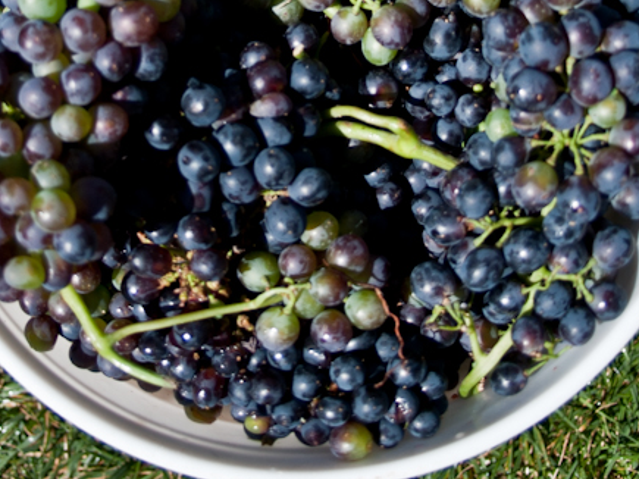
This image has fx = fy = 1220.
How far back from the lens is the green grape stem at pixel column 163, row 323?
Somewhere near 40.1 centimetres.
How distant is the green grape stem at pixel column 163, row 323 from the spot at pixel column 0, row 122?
Straight line: 8.5 centimetres.
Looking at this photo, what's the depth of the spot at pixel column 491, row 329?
About 43.9 centimetres.
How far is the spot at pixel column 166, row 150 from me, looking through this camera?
42.2 centimetres or so.
